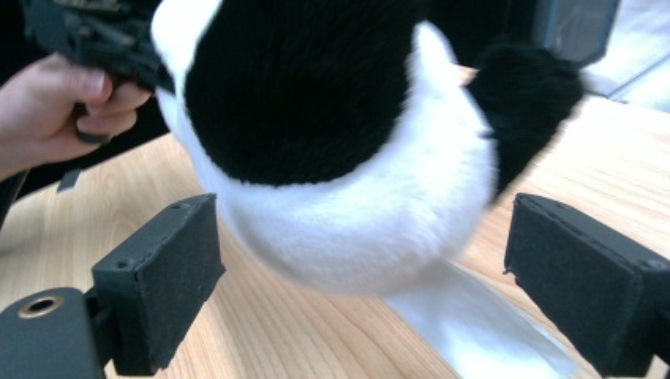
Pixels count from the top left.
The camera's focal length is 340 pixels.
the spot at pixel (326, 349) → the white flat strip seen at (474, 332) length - 8.8 centimetres.
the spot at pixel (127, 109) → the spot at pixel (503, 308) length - 30.7 centimetres.
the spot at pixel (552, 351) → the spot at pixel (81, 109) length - 36.1 centimetres.
